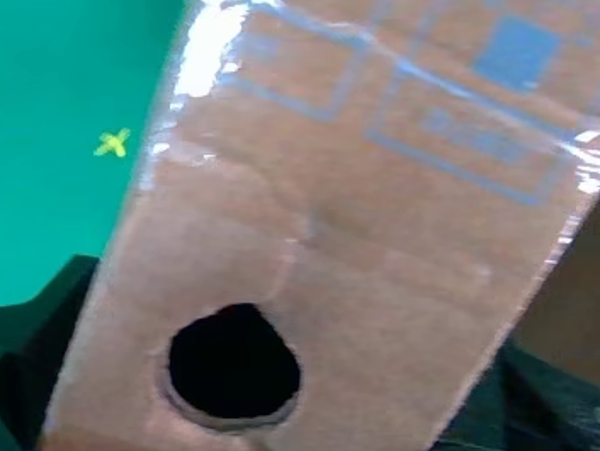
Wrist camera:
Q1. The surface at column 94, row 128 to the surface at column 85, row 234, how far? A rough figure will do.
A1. 2 inches

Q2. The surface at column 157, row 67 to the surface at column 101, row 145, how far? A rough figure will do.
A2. 2 inches

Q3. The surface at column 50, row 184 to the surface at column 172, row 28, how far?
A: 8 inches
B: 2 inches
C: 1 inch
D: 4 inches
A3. D

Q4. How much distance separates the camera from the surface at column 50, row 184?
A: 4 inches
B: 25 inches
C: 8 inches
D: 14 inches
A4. D

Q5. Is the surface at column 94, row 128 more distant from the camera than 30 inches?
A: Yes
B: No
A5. B

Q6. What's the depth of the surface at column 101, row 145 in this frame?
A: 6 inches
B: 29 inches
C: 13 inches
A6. C

